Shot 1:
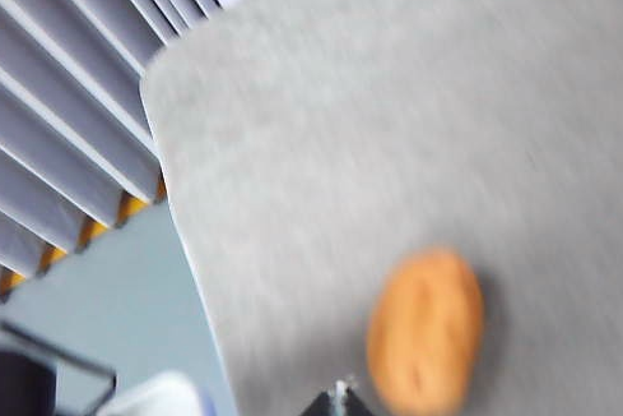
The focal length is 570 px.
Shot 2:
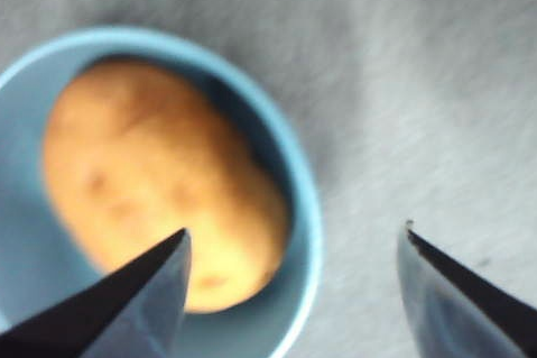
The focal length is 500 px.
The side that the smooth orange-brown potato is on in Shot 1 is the right.
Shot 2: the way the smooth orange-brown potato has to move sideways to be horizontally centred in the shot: right.
